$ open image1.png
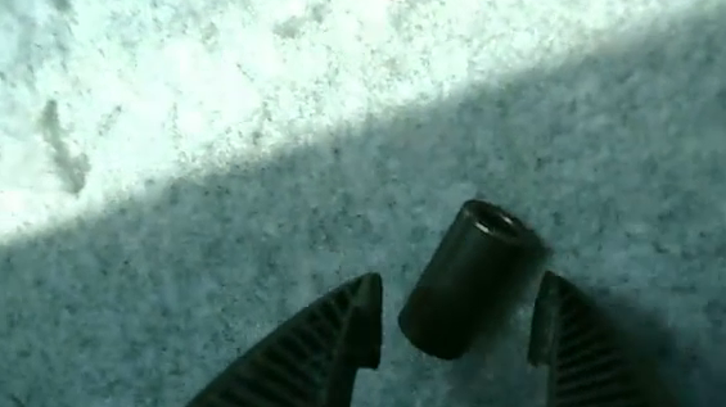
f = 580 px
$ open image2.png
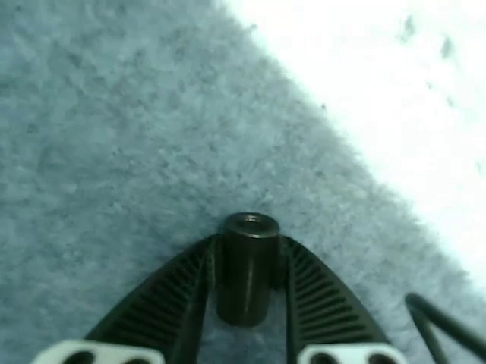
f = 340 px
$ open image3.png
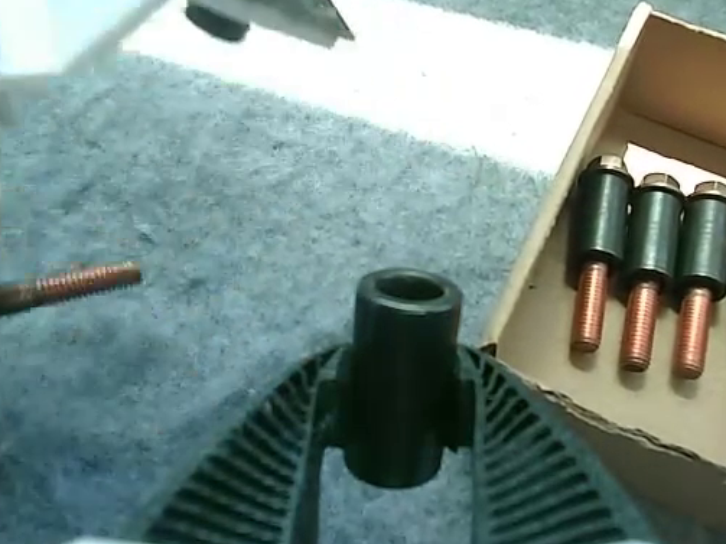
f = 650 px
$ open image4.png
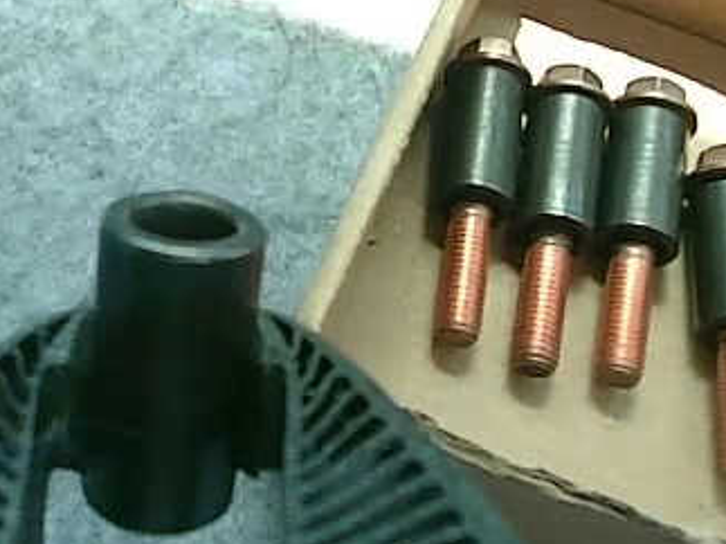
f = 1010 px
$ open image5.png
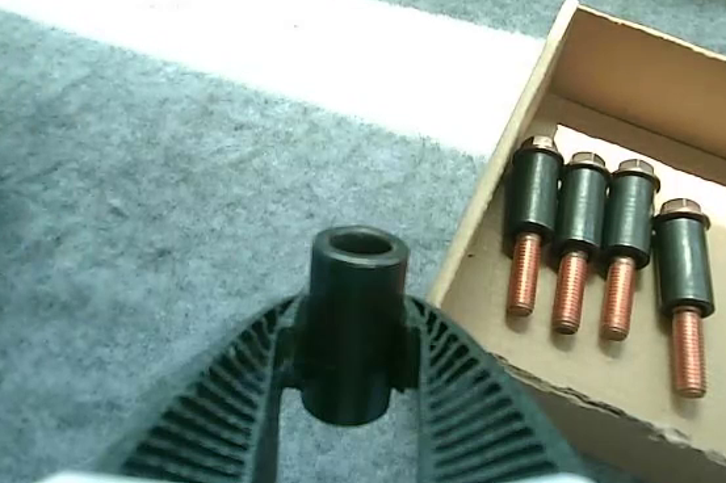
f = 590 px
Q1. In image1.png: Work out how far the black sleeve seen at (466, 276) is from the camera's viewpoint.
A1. 0.125 m

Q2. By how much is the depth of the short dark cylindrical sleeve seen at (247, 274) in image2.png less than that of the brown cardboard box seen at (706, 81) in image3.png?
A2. 0.149 m

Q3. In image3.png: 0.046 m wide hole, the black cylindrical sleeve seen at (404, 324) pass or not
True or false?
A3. true

